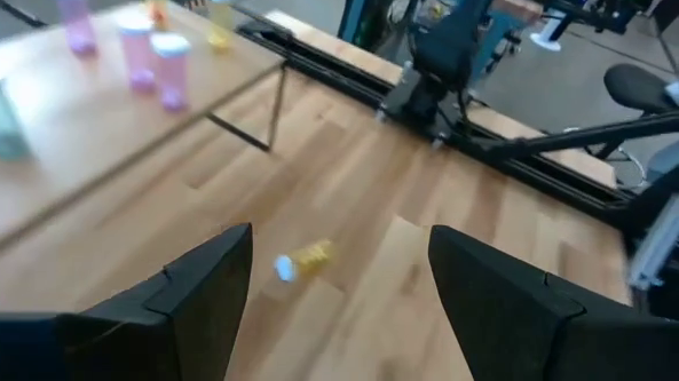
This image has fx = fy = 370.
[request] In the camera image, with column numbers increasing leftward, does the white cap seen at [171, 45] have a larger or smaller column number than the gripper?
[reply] Larger.
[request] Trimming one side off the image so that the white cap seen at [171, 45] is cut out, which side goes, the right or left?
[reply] Left.
